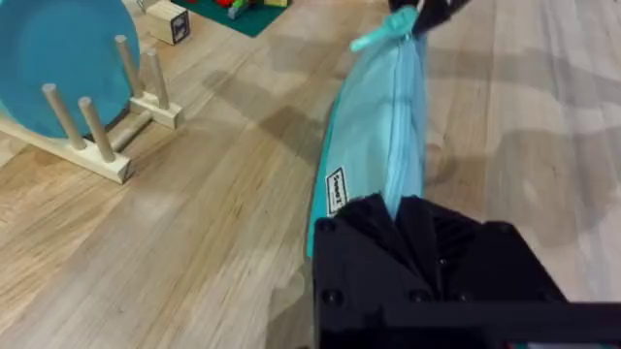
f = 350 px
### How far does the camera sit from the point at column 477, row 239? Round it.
About 13 centimetres from the camera.

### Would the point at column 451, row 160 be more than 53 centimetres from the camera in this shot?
no

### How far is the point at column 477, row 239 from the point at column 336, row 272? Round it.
Approximately 5 centimetres.

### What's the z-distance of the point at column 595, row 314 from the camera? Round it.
I'd say 9 centimetres.

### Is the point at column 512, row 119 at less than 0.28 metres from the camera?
no

